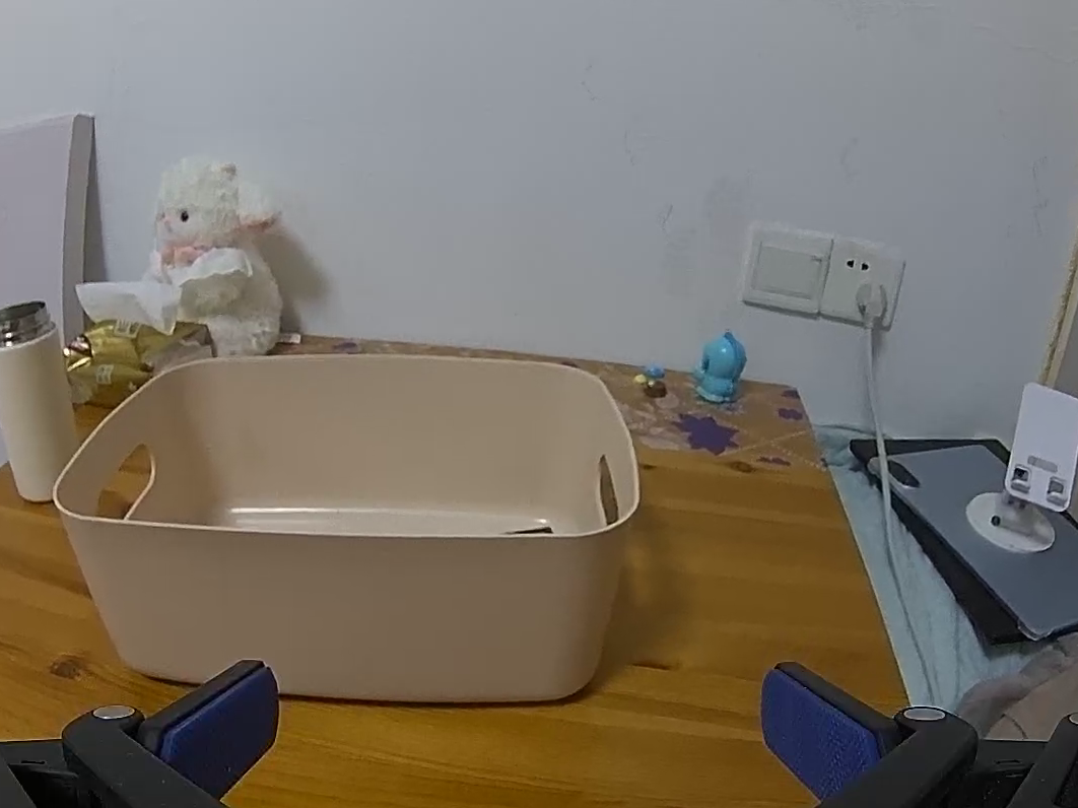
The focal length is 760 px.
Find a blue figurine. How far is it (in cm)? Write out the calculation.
Position in the image: (724, 360)
Endpoints: (707, 400), (734, 336)
Size in pixels = √((734 − 707)² + (400 − 336)²) = 69 px
True size ≈ 7.0 cm
Depth = focal length × true size / size in pixels = 760 × 7.0 / 69 = 77.1 cm
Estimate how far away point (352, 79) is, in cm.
70.1
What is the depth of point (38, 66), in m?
0.707
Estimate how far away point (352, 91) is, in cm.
70.8
